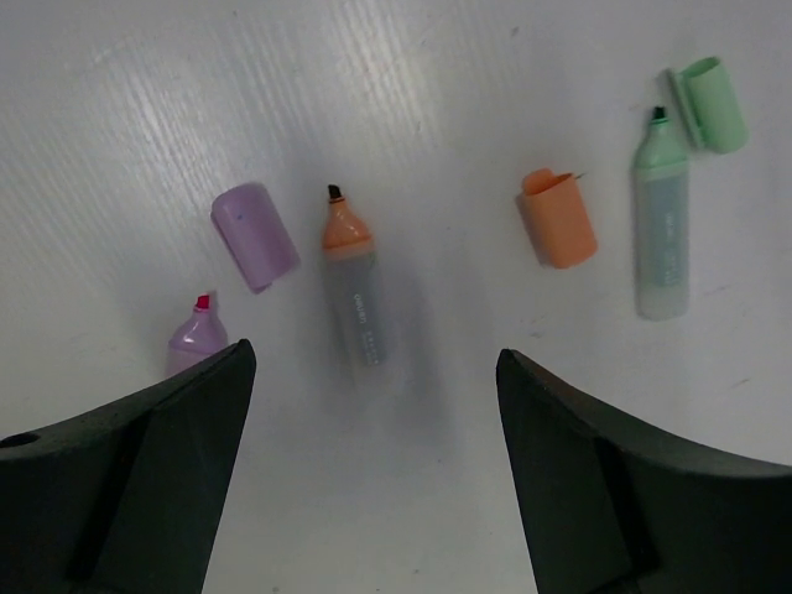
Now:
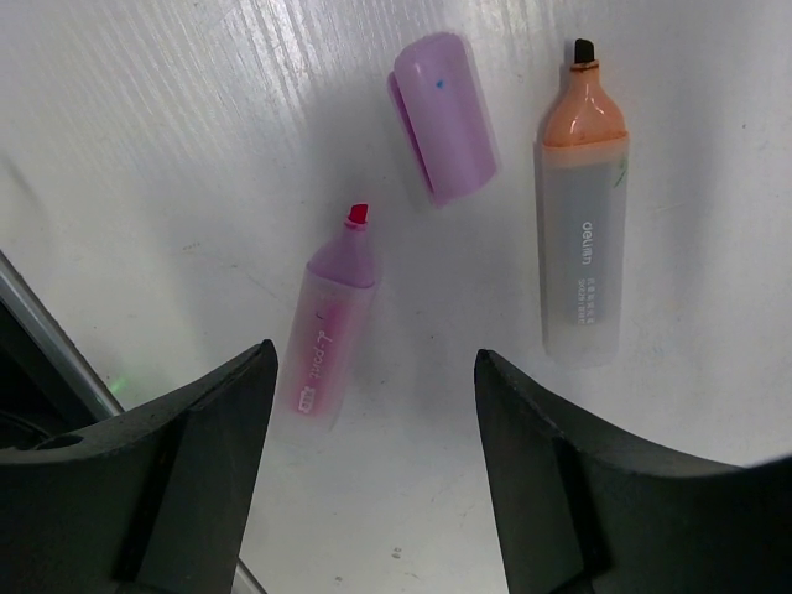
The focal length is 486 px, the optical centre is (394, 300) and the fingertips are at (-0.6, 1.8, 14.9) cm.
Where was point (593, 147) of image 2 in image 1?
[349, 247]
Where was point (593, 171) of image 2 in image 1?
[354, 261]
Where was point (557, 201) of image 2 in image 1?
[336, 282]
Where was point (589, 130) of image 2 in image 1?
[344, 237]
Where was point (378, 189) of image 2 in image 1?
[219, 283]
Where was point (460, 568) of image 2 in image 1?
out of view
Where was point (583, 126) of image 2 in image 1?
[340, 235]
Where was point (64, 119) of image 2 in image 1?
out of view
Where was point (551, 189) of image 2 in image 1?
[331, 275]
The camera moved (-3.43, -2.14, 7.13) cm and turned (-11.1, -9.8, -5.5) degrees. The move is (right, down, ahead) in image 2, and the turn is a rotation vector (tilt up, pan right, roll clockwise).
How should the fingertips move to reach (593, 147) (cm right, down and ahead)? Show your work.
Match in image 1: (349, 247)
Lens distortion: small
Without the rotation = (349, 247) rotated by (11.1, 9.8, 5.5) degrees = (443, 148)
Disparity in x = 443 - 593 = -150 px
Pixels from centre = 443 - 394 = 49 px
Depth = (focal length × move right - pixels from centre × move ahead) / disparity = (486 × (-3.43) - 49 × 7.13) / (-150) = (-1666.98 - 349.37) / (-150) = -2016.35 / (-150) = 13.4 cm
Right of the camera = (x - centre x) × depth / focal length = (593 - 394) × 13.4 / 486 = 5.5 cm
Down from the camera = (y - centre y) × depth / focal length = (147 - 300) × 13.4 / 486 = -4.2 cm
Offset = (right, down, depth) - fingertips = (5.5, -4.2, 13.4) - (-0.6, 1.8, 14.9) = (6.1, -6.0, -1.5) cm
Between the fingers? no
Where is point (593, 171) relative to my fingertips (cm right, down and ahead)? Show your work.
Match in image 1: (354, 261)
Lens distortion: small
Without the rotation = (354, 261) rotated by (11.1, 9.8, 5.5) degrees = (446, 164)
Disparity in x = 446 - 593 = -147 px
Pixels from centre = 446 - 394 = 52 px
Depth = (focal length × move right - pixels from centre × move ahead) / disparity = (486 × (-3.43) - 52 × 7.13) / (-147) = (-1666.98 - 370.76) / (-147) = -2037.74 / (-147) = 13.9 cm
Right of the camera = (x - centre x) × depth / focal length = (593 - 394) × 13.9 / 486 = 5.7 cm
Down from the camera = (y - centre y) × depth / focal length = (171 - 300) × 13.9 / 486 = -3.7 cm
Offset = (right, down, depth) - fingertips = (5.7, -3.7, 13.9) - (-0.6, 1.8, 14.9) = (6.3, -5.5, -1.0) cm
Between the fingers? no
